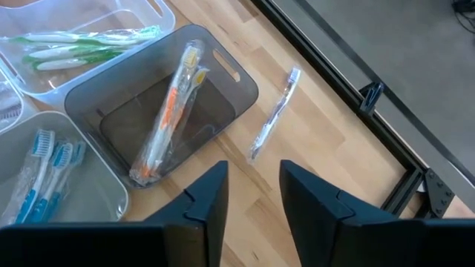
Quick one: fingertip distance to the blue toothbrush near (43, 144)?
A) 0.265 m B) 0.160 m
A) 0.265 m

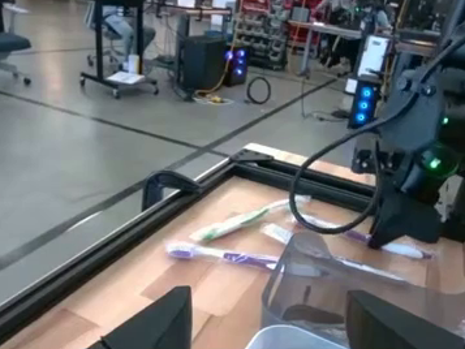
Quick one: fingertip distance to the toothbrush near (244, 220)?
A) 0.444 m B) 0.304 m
A) 0.444 m

